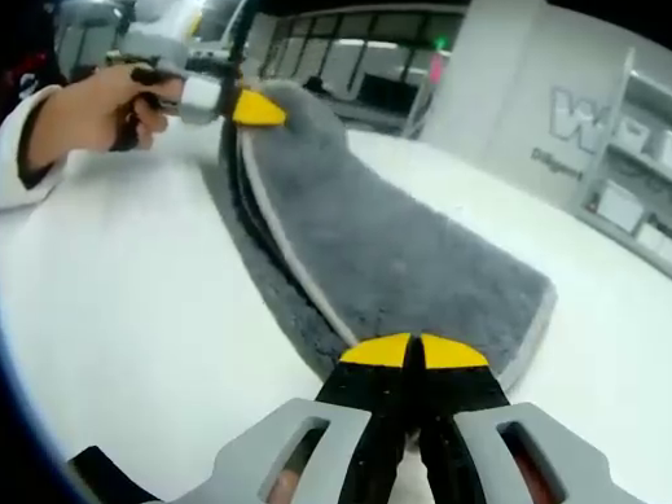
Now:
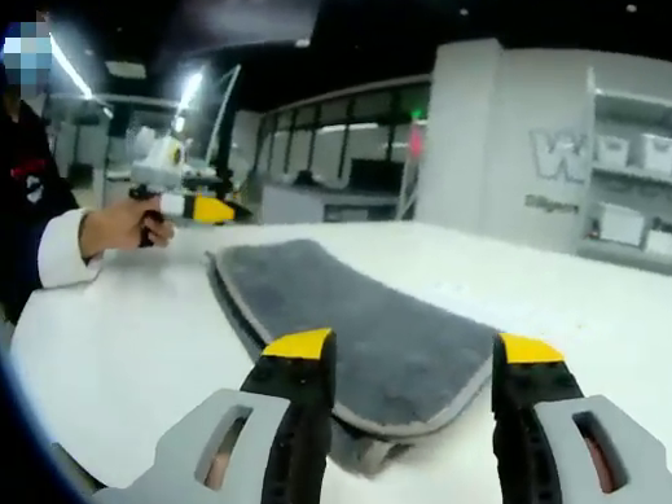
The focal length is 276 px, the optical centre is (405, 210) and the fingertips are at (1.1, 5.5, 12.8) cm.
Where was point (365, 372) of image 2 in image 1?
[409, 298]
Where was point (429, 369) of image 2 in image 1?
[483, 304]
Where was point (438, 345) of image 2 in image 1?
[486, 277]
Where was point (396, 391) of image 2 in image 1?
[451, 331]
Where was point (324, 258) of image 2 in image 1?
[347, 155]
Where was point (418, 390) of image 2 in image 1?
[481, 334]
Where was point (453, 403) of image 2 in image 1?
[518, 357]
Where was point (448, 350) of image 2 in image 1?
[500, 285]
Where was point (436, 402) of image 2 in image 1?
[501, 355]
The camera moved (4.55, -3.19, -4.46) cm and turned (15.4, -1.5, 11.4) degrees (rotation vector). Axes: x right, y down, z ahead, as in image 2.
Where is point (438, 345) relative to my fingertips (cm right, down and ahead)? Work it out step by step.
In image 1: (486, 277)
Lens distortion: small
With the camera's turn undone = (486, 277) rotated by (-15.4, 1.5, -11.4) degrees = (524, 343)
Disparity in x = 524 - 438 = 86 px
Pixels from centre = 524 - 405 = 119 px
Depth = (focal length × move right - pixels from centre × move ahead) / disparity = (276 × 4.55 - 119 × (-4.46)) / 86 = (1255.8 - (-530.74)) / 86 = 1786.54 / 86 = 20.8 cm
Right of the camera ≈ 2.7 cm
Down from the camera ≈ 11.1 cm
Offset = (right, down, depth) - fingertips = (2.7, 11.1, 20.8) - (1.1, 5.5, 12.8) = (1.6, 5.6, 8.0) cm
Between the fingers? no
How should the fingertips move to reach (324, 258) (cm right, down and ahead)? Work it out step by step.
In image 1: (347, 155)
Lens distortion: small
With the camera's turn undone = (347, 155) rotated by (-15.4, 1.5, -11.4) degrees = (353, 241)
Disparity in x = 353 - 324 = 29 px
Pixels from centre = 353 - 405 = -52 px
Depth = (focal length × move right - pixels from centre × move ahead) / disparity = (276 × 4.55 - (-52) × (-4.46)) / 29 = (1255.8 - 231.92) / 29 = 1023.88 / 29 = 35.3 cm
Right of the camera ≈ -10.8 cm
Down from the camera ≈ 6.4 cm
Offset = (right, down, depth) - fingertips = (-10.8, 6.4, 35.3) - (1.1, 5.5, 12.8) = (-11.9, 0.9, 22.5) cm
Between the fingers? no
